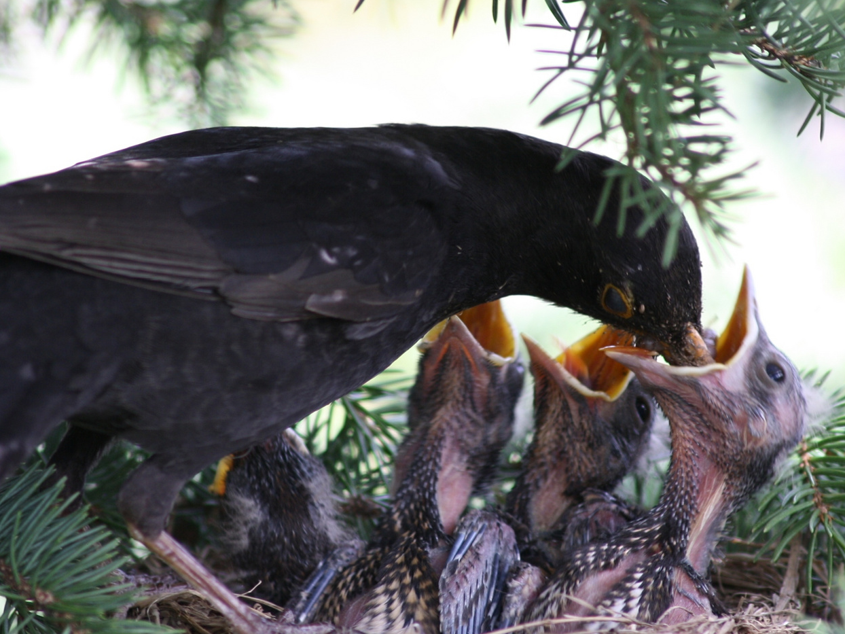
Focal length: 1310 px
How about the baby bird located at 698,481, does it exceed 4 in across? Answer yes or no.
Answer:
No.
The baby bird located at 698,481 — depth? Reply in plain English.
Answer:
The camera sees the baby bird located at 698,481 at a depth of 12.0 in.
